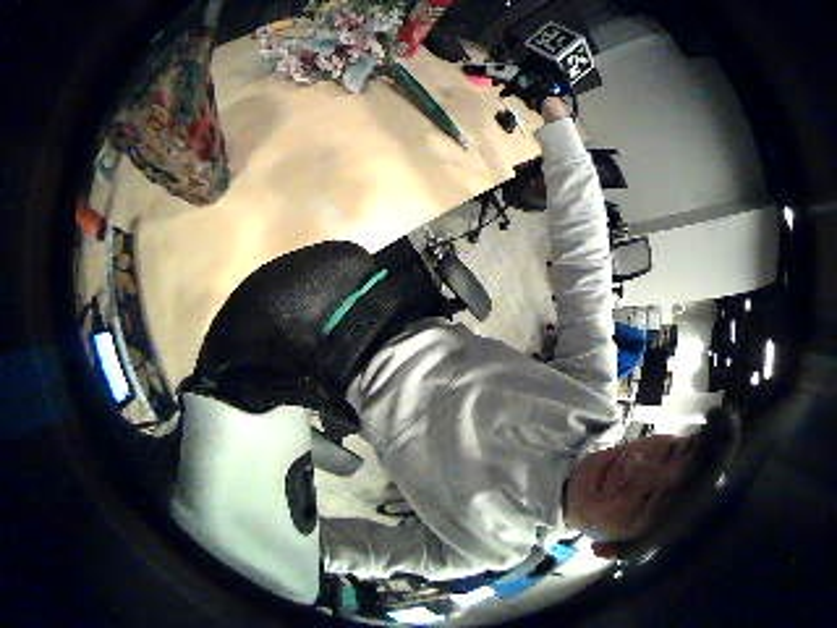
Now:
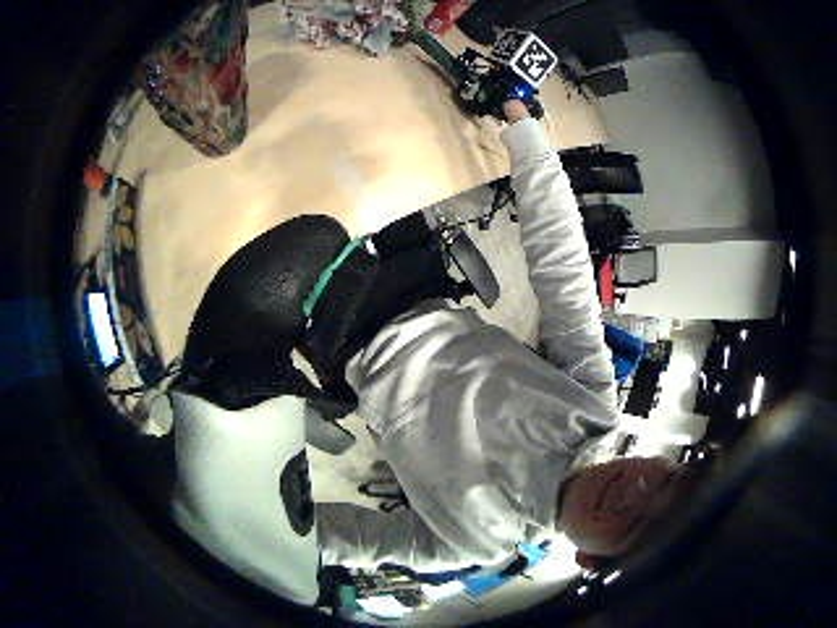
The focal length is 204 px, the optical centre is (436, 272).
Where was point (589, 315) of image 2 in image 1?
moved
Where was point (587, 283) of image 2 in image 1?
moved
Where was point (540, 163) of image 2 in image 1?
moved
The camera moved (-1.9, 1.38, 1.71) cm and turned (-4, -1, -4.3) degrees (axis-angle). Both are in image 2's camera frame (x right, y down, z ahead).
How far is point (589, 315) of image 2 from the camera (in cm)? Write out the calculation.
In image 1: it moved, so can't triangulate
Depth ~ 29.4 cm
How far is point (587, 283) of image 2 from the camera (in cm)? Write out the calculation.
In image 1: it moved, so can't triangulate
Depth ~ 29.6 cm
